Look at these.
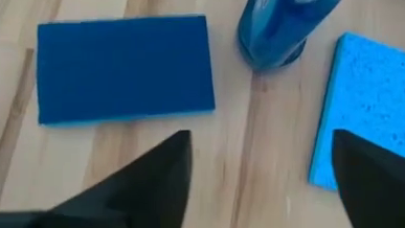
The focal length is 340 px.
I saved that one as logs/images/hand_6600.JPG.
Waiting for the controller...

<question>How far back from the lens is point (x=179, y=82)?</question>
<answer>approx. 21.4 cm</answer>
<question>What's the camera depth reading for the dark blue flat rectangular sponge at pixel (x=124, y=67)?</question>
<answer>approx. 21.4 cm</answer>
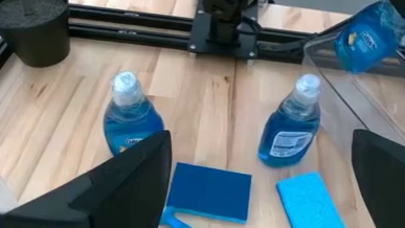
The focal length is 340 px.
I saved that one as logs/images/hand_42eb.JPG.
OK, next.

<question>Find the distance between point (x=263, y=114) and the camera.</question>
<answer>approx. 54.9 cm</answer>
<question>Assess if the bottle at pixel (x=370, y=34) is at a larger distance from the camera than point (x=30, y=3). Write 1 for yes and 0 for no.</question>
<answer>0</answer>
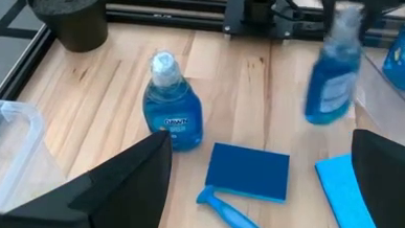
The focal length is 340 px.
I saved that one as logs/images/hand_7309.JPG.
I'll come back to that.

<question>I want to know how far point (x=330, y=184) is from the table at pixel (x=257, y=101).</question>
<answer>approx. 16.6 cm</answer>
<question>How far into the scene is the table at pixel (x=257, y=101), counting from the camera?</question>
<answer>approx. 52.8 cm</answer>
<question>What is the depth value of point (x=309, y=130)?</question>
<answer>approx. 49.4 cm</answer>
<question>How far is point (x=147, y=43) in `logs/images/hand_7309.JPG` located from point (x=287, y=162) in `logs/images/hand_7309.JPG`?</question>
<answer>approx. 33.0 cm</answer>
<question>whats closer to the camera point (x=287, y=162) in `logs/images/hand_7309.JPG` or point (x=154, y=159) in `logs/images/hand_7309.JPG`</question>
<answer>point (x=154, y=159) in `logs/images/hand_7309.JPG`</answer>
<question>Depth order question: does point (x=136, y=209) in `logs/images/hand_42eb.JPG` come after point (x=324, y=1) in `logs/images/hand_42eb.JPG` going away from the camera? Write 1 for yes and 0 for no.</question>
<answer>0</answer>
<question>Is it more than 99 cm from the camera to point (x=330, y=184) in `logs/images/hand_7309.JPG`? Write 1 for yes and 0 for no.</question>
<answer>0</answer>
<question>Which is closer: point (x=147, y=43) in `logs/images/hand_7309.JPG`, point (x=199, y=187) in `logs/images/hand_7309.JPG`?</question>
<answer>point (x=199, y=187) in `logs/images/hand_7309.JPG`</answer>
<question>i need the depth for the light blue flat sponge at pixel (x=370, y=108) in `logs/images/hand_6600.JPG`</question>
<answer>approx. 21.2 cm</answer>
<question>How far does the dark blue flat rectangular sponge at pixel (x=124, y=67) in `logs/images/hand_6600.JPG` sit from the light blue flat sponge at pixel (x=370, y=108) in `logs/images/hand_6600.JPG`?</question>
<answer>approx. 15.9 cm</answer>
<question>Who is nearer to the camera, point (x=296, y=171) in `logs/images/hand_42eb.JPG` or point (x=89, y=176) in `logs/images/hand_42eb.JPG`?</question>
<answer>point (x=89, y=176) in `logs/images/hand_42eb.JPG`</answer>
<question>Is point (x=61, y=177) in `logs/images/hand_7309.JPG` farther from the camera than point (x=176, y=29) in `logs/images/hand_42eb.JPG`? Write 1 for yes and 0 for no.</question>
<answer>0</answer>
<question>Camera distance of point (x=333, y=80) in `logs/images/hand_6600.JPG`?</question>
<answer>approx. 21.7 cm</answer>
